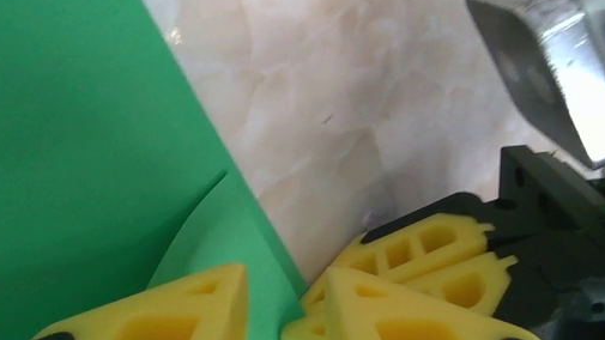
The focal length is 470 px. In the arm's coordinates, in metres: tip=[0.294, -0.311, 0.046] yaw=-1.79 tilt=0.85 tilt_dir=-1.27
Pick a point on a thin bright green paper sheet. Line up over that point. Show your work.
Thin bright green paper sheet: at (67, 152)
Spot straight below the gripper: (201, 248)
Gap right in the picture: about -0.031 m
Gap up in the picture: about 0.027 m
Picture right, in the arm's axes = (cos(yaw), sin(yaw)) = (cos(-1.79), sin(-1.79)) = (-0.217, -0.976)
Picture up, in the arm's axes = (-sin(yaw), cos(yaw)) = (0.976, -0.217)
Move = gap right * picture right + gap up * picture up = -0.031 * (-0.217, -0.976) + 0.027 * (0.976, -0.217) = (0.033, 0.024) m
Goal = tip + move = (0.294, -0.311) + (0.033, 0.024) = (0.327, -0.287) m
Length of the move = sqrt(0.033^2 + 0.024^2) = 0.041 m
Lined up to begin with (within 0.02 m)? 0.041 >= 0.02, so no
